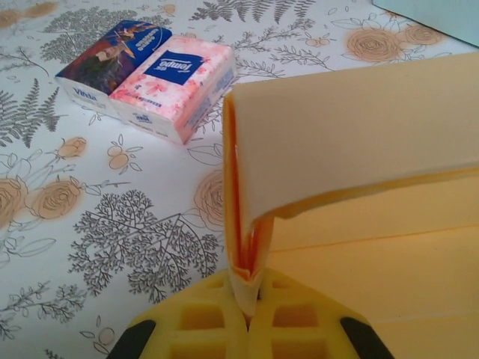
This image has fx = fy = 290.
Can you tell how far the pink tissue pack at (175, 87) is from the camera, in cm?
17.8 centimetres.

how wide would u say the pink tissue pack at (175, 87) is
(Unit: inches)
2.9 inches.

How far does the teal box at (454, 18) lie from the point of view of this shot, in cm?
21.8 centimetres.

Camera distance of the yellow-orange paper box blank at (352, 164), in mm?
53 millimetres.

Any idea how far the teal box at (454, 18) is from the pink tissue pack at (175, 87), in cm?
21.5 centimetres.

